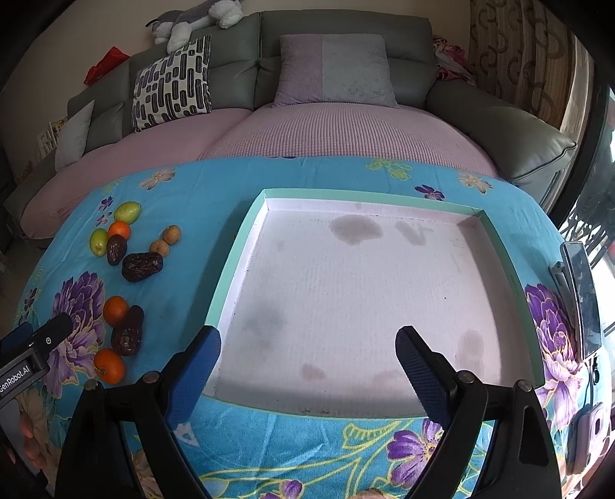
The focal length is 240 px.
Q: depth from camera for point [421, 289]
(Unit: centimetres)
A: Close to 21.0 cm.
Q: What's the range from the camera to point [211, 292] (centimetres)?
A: The depth is 22.1 cm.
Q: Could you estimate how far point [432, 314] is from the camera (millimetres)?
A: I'd estimate 192 mm.
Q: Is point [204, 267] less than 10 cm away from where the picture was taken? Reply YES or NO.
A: NO
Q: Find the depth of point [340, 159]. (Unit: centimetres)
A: Roughly 37.7 cm from the viewpoint.
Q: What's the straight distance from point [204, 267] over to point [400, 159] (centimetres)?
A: Roughly 40.2 cm.
